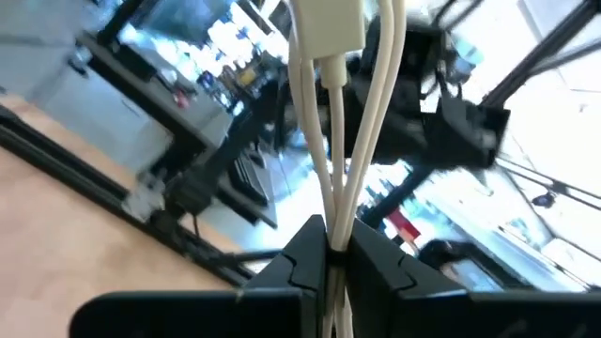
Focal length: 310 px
Comparing point <134, 193> and point <531, 177>, the more distant object is point <531, 177>.
The scene depth at point <311, 99> is 3 in.
Straight-line distance, point <134, 193> to point <94, 194>: 3 in.
Between point <94, 194> and point <286, 130>, the one that comes first in depth is point <286, 130>.
